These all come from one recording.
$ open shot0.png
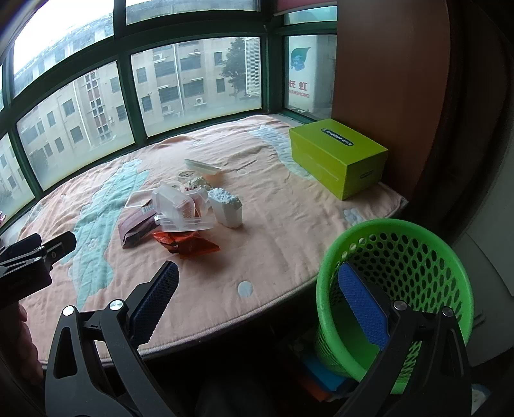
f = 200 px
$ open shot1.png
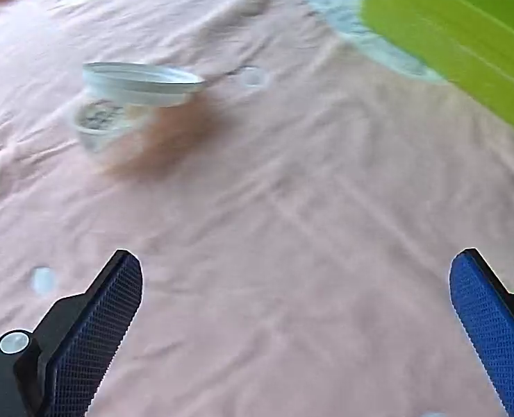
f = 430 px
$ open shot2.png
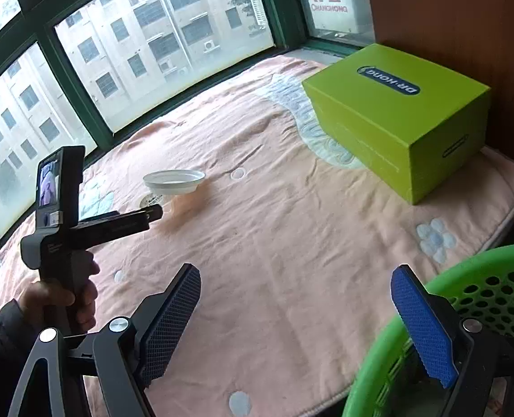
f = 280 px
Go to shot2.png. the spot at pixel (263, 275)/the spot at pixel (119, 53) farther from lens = the spot at pixel (119, 53)
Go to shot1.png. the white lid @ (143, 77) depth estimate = 0.288 m
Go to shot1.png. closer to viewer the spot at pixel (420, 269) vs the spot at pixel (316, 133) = the spot at pixel (420, 269)
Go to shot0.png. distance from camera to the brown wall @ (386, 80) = 0.299 m
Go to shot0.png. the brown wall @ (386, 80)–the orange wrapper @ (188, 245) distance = 0.501 m
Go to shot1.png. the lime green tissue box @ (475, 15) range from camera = 0.281 m
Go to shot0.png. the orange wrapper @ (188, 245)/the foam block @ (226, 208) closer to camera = the orange wrapper
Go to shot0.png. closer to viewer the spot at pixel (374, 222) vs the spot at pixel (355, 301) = the spot at pixel (355, 301)
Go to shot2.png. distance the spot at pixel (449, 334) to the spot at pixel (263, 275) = 0.224 m
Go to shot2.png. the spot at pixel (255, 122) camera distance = 0.480 m
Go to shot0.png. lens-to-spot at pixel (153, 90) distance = 0.600 m
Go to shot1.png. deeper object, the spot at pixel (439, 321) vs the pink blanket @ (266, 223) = the pink blanket @ (266, 223)
